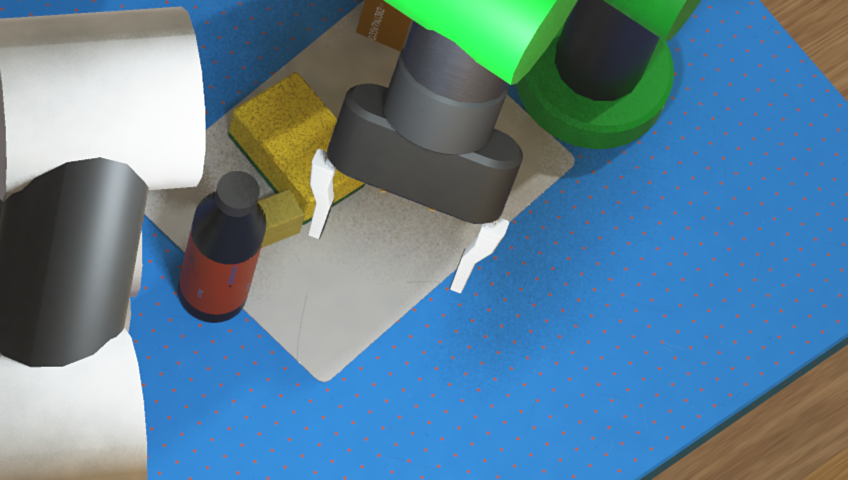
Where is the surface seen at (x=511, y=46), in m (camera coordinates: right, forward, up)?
(0.054, 2.206, 0.119)

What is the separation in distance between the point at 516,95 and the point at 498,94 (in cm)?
50.0

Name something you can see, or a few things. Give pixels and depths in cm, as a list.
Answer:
- block (281,216): 265.5 cm

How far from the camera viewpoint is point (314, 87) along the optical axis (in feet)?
9.011

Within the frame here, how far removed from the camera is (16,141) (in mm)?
2117

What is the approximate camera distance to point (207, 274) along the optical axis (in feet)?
8.455

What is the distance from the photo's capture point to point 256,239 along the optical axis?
2546mm

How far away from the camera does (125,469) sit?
6.964ft

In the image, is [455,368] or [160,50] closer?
[160,50]

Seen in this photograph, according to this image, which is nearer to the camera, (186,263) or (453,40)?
(453,40)

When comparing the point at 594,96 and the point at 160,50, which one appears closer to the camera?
the point at 160,50

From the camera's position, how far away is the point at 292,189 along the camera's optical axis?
266.8cm

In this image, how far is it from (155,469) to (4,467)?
1.594 feet

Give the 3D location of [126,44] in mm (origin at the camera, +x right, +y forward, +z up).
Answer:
(-178, 2137, 117)

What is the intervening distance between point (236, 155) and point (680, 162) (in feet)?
1.135

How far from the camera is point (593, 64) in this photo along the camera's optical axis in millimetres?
2698

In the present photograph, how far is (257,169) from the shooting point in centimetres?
270.3

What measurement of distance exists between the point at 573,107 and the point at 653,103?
6.3cm
